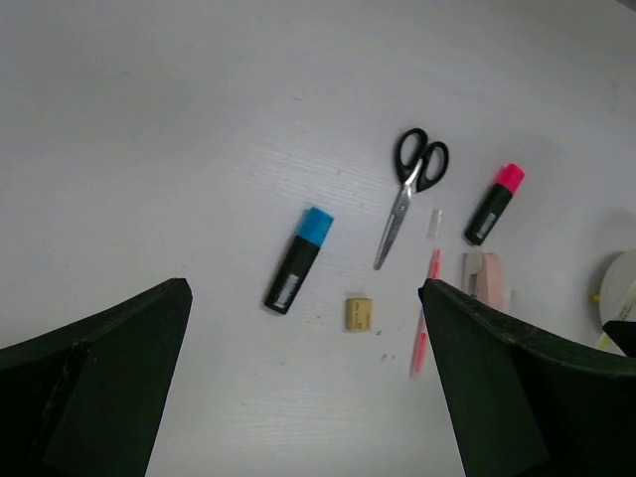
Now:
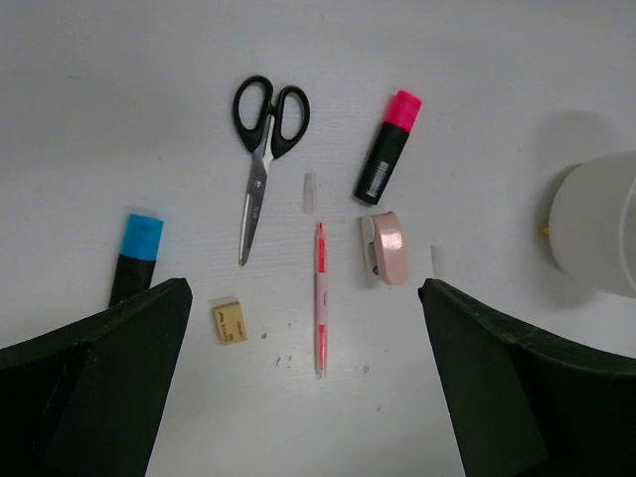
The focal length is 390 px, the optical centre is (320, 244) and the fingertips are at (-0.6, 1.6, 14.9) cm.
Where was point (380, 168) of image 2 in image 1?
[489, 217]
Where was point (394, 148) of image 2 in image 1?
[501, 204]
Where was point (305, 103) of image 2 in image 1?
[446, 156]
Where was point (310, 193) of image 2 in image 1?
[434, 225]
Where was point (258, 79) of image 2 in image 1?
[418, 132]
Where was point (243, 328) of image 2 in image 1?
[370, 320]
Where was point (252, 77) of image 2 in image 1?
[415, 128]
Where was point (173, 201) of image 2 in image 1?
[339, 206]
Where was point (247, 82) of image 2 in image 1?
[410, 132]
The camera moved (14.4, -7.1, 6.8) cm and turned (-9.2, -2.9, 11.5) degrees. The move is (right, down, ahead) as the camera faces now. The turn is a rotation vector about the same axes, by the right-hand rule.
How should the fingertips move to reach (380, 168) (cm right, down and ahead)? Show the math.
Same point in image 1: (489, 217)
Lens distortion: small
Without the rotation = (489, 217) rotated by (9.2, 2.9, -11.5) degrees = (503, 114)
Shift in x = 503 - 380 = 123 px
Pixels from centre = 503 - 320 = 183 px
Depth = (focal length * move right - pixels from centre * move ahead) / shift = (390 * 14.4 - 183 * 6.8) / 123 = (5616 - 1244.4) / 123 = 4371.6 / 123 = 35.5 cm
Right of the camera = (x - centre x) * depth / focal length = (380 - 320) * 35.5 / 390 = 5.5 cm
Down from the camera = (y - centre y) * depth / focal length = (168 - 244) * 35.5 / 390 = -6.9 cm
From the fingertips = (right, down, depth) - fingertips = (5.5, -6.9, 35.5) - (-0.6, 1.6, 14.9) = (6.1, -8.5, 20.6) cm
Between the fingers? no
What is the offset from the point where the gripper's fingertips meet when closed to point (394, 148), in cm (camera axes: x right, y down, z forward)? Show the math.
Same point in image 1: (501, 204)
Lens distortion: small
Without the rotation = (501, 204) rotated by (9.2, 2.9, -11.5) degrees = (514, 97)
Shift in x = 514 - 394 = 120 px
Pixels from centre = 514 - 320 = 194 px
Depth = (focal length * move right - pixels from centre * move ahead) / shift = (390 * 14.4 - 194 * 6.8) / 120 = (5616 - 1319.2) / 120 = 4296.8 / 120 = 35.8 cm
Right of the camera = (x - centre x) * depth / focal length = (394 - 320) * 35.8 / 390 = 6.8 cm
Down from the camera = (y - centre y) * depth / focal length = (148 - 244) * 35.8 / 390 = -8.8 cm
From the fingertips = (right, down, depth) - fingertips = (6.8, -8.8, 35.8) - (-0.6, 1.6, 14.9) = (7.4, -10.4, 20.9) cm
Between the fingers? no
